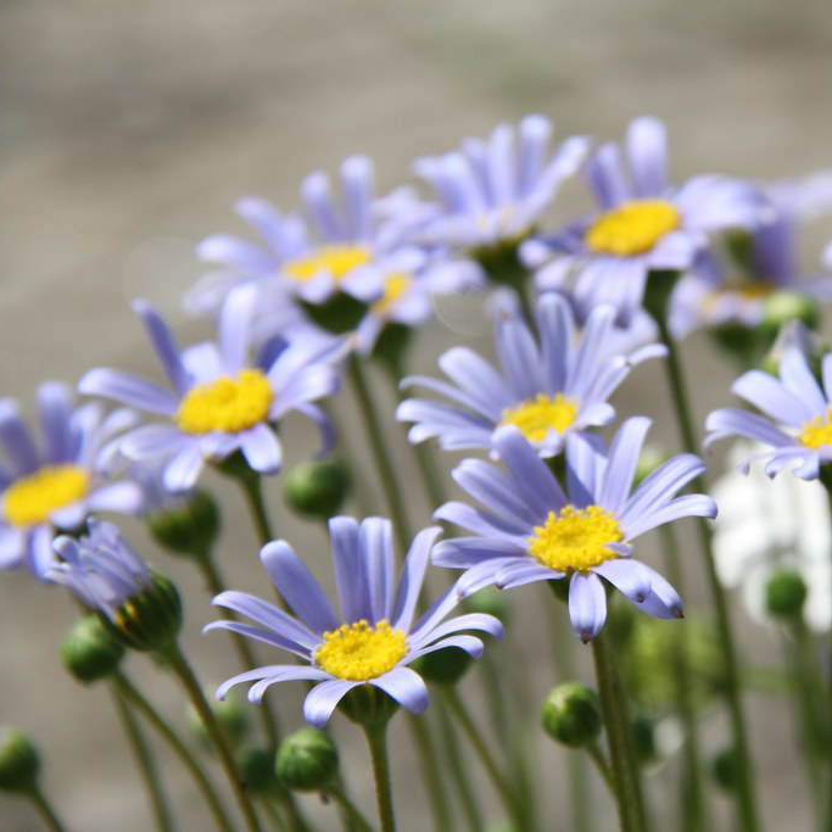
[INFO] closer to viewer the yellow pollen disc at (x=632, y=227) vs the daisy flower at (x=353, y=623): The daisy flower
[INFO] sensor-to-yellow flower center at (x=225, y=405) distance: 10 in
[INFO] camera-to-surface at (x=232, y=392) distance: 10 in
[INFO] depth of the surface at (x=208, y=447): 9 in
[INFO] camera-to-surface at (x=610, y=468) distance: 9 in
